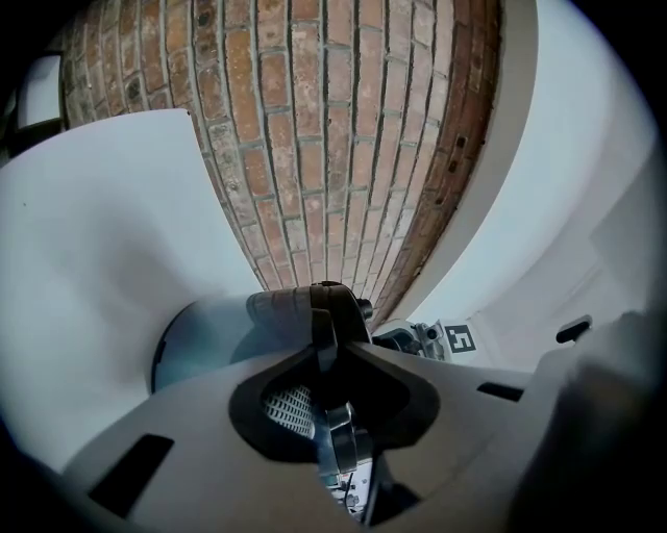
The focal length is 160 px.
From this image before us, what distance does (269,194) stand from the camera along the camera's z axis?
33.6 centimetres

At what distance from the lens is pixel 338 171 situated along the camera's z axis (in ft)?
1.08

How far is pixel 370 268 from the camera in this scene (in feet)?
2.03

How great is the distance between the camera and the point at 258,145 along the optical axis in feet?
0.83

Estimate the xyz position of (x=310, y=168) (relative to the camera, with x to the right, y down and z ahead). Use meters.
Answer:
(-0.043, -0.214, 0.312)

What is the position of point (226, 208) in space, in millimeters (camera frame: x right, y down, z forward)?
(-250, -139, 333)

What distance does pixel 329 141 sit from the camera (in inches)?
10.89

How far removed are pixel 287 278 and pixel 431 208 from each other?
1.830 feet

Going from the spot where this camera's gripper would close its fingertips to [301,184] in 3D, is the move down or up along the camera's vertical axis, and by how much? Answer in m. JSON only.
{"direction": "up", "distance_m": 0.240}

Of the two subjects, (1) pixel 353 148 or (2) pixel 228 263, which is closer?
(1) pixel 353 148

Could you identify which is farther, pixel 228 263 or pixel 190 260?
pixel 228 263

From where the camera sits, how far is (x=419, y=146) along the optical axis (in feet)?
0.99

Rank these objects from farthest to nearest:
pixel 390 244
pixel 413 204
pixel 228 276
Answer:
pixel 390 244 > pixel 413 204 > pixel 228 276

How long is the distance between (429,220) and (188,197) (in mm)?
650

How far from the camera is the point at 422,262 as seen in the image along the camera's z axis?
0.67 metres

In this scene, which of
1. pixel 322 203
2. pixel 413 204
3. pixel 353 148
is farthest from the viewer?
pixel 413 204

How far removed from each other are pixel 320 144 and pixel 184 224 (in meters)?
0.29

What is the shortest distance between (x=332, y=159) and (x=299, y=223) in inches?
7.08

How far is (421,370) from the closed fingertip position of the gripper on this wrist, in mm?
64

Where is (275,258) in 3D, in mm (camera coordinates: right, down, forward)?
(-171, -22, 486)

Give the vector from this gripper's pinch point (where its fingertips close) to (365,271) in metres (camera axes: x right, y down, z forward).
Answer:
(0.136, -0.031, 0.516)

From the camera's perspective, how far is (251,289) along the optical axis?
455 mm

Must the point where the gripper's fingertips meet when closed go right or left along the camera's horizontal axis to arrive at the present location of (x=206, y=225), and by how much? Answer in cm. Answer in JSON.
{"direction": "left", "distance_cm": 24.1}

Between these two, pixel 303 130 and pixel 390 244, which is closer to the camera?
pixel 303 130

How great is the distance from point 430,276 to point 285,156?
2.178ft

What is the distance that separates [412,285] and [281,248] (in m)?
0.65

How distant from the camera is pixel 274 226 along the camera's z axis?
401mm
